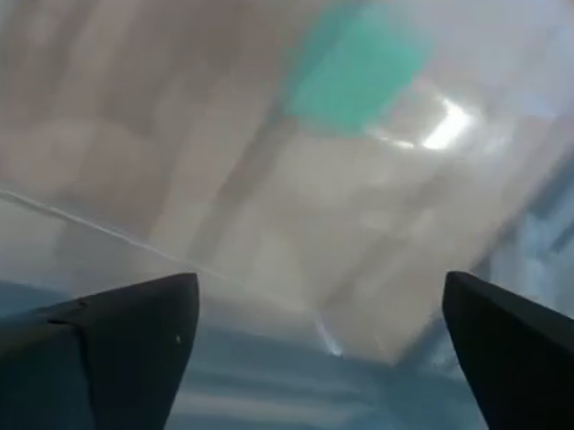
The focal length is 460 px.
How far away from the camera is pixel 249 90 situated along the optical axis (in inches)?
5.67

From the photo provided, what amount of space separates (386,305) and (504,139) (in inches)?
3.63

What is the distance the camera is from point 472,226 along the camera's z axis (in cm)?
21.6

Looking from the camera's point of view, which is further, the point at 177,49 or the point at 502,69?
the point at 502,69

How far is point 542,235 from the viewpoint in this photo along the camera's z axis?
22.8 cm

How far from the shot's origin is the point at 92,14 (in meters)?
0.12

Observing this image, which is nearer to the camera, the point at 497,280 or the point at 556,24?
the point at 556,24

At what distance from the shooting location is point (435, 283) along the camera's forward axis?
0.23 m

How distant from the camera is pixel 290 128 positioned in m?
0.16

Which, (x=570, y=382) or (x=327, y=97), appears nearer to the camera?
(x=570, y=382)

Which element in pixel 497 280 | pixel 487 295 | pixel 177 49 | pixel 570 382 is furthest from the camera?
pixel 497 280

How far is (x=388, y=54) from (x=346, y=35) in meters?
0.02

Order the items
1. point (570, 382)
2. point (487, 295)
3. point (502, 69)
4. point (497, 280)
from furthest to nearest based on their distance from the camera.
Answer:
point (497, 280)
point (502, 69)
point (487, 295)
point (570, 382)

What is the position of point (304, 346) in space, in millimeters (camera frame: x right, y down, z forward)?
(8, 62, 215)

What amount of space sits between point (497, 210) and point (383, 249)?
0.200 ft

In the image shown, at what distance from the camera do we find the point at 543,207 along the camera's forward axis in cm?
22.5

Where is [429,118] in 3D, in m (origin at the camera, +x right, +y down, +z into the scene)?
(0.054, -0.037, 0.174)

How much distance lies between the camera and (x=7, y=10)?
112mm

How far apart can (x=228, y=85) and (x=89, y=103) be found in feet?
0.14

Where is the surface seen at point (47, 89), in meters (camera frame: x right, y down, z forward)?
(-0.066, -0.035, 0.124)

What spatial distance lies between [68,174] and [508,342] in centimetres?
12.6

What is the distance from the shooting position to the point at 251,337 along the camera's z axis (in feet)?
0.65

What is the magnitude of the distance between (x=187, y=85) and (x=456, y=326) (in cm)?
9.9
